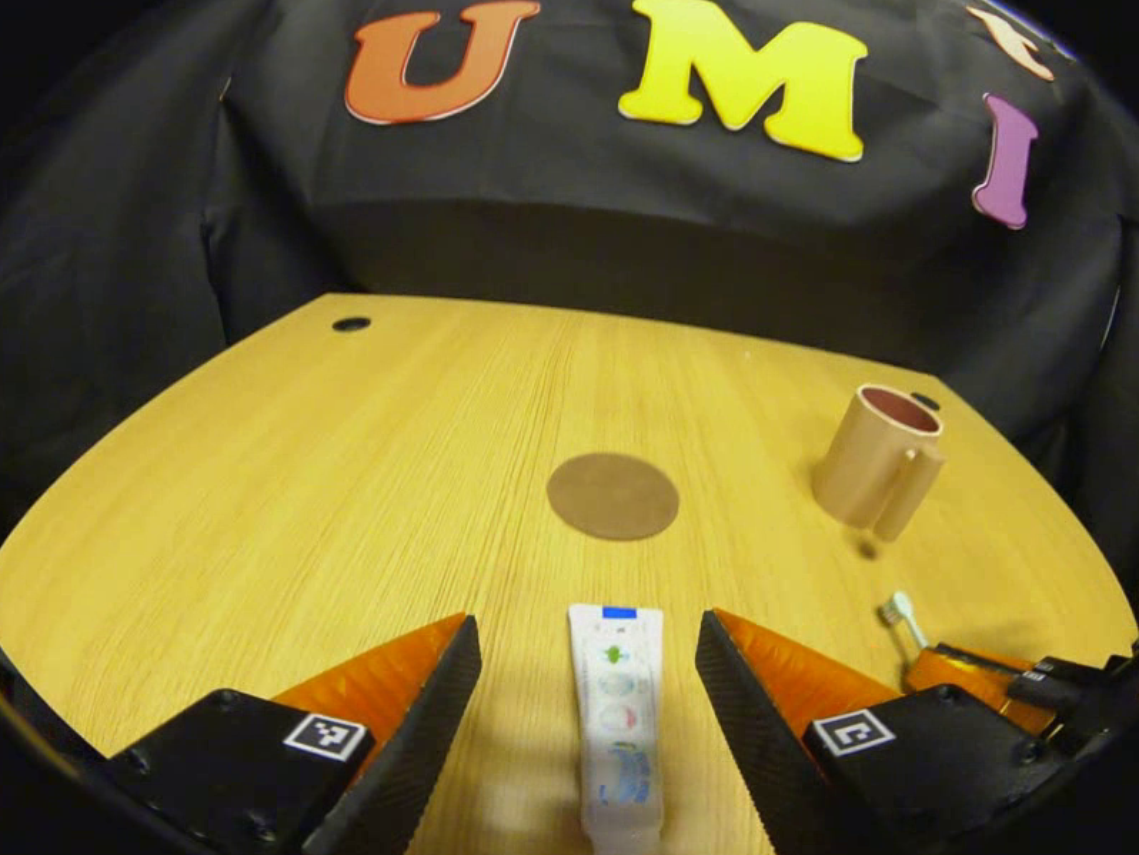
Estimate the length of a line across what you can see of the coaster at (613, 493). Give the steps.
True size ≈ 9.3 cm
Opposite edges: (547, 488), (677, 504)
Apparent size = √((677 - 547)² + (504 - 488)²) = 131 px
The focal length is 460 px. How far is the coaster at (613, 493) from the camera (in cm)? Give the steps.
Depth = focal length · true size / apparent size = 460 · 9.3 / 131 = 32.7 cm
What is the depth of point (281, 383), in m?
0.387
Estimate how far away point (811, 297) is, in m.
0.590
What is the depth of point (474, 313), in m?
0.587
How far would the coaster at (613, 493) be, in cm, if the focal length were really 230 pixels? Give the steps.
Depth = focal length · true size / apparent size = 230 · 9.3 / 131 = 16.3 cm
